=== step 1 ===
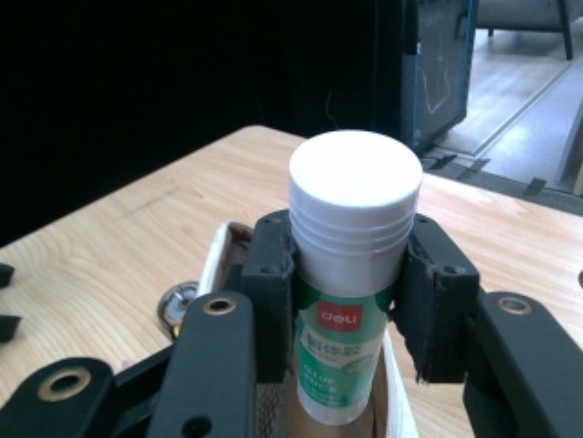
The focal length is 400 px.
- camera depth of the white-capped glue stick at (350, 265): 8.1 centimeters
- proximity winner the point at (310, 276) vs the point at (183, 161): the point at (310, 276)
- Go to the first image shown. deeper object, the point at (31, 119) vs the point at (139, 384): the point at (31, 119)
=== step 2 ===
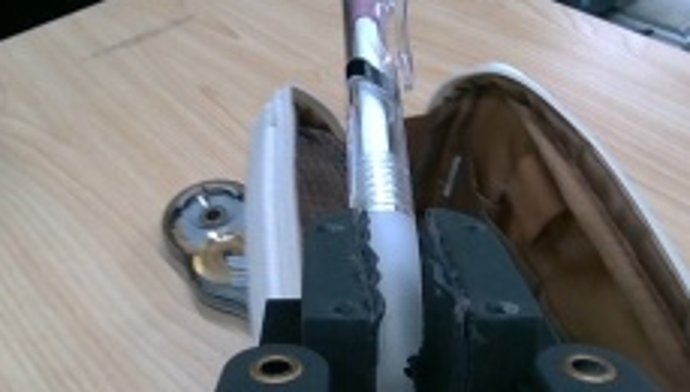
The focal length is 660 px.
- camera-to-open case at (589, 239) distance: 19.0 centimeters
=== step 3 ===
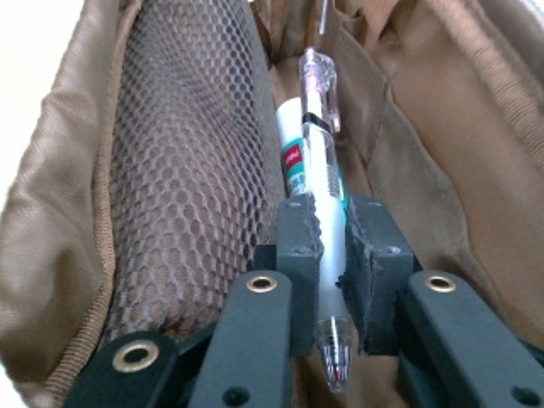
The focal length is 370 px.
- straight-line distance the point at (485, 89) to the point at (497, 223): 3.1 centimeters
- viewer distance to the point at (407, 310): 6.7 centimeters
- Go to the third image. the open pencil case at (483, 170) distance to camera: 8.4 centimeters
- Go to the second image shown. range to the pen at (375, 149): 11.0 centimeters
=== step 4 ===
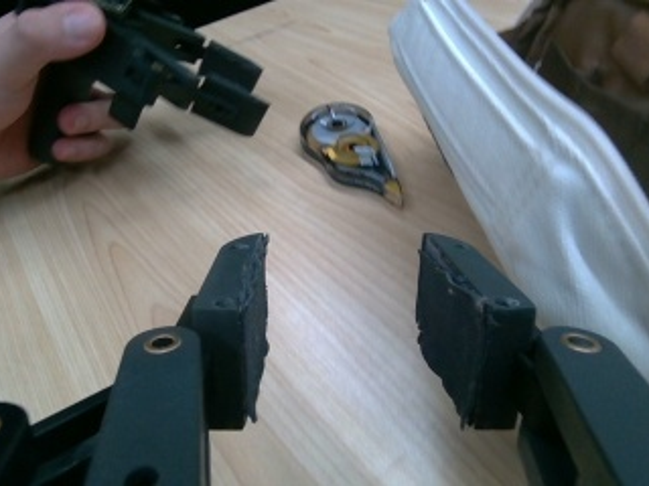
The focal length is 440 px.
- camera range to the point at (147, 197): 27.3 centimeters
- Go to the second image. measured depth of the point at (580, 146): 19.7 centimeters
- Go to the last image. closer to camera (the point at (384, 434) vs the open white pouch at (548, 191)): the open white pouch at (548, 191)
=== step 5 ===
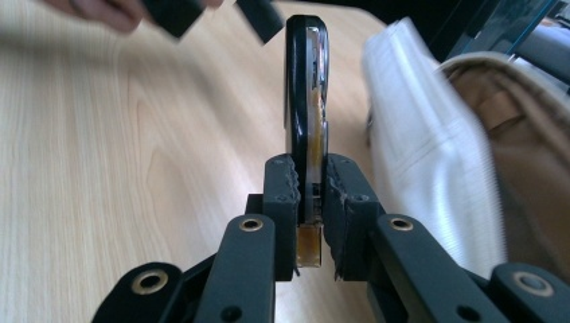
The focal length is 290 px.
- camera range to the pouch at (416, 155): 11.9 centimeters
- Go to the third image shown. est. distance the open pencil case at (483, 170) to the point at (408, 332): 4.3 centimeters
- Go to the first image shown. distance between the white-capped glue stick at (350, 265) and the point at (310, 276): 1.0 centimeters
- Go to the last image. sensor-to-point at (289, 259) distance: 7.7 centimeters
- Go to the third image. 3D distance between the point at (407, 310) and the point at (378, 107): 8.7 centimeters
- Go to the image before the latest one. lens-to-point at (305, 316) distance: 20.2 centimeters
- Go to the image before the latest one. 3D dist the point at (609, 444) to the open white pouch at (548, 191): 6.2 centimeters
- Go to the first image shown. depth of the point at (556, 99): 203.1 centimeters
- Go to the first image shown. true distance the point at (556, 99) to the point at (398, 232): 248.3 centimeters
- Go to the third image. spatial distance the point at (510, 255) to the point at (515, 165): 2.1 centimeters
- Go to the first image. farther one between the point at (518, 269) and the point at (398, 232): the point at (518, 269)
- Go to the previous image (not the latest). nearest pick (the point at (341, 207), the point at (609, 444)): the point at (609, 444)
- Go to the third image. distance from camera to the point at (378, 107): 13.3 centimeters
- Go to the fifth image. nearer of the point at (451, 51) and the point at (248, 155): the point at (248, 155)
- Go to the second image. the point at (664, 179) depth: 34.1 centimeters
